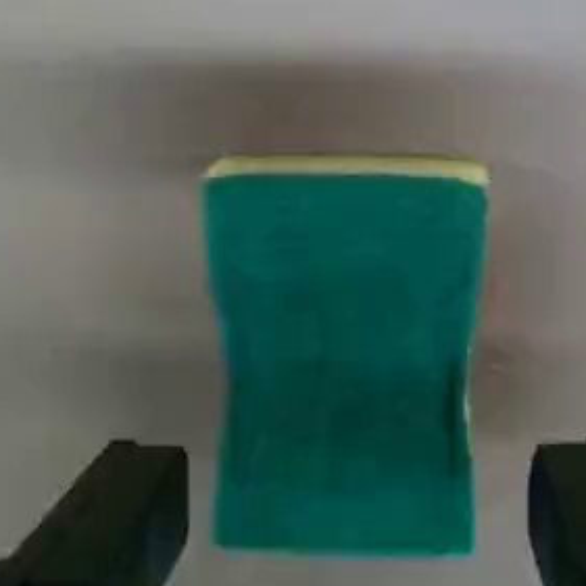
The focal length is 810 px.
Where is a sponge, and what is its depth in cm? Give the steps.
Position in the image: (347, 261)
Opposite edges: (226, 355), (468, 355)
Size in the image = 468 - 226 = 242 px
True size ≈ 6.0 cm
Depth = focal length · true size / size in the image = 810 · 6.0 / 242 = 20.1 cm
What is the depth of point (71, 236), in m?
0.221
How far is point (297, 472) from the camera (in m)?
0.206
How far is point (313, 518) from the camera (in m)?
0.208
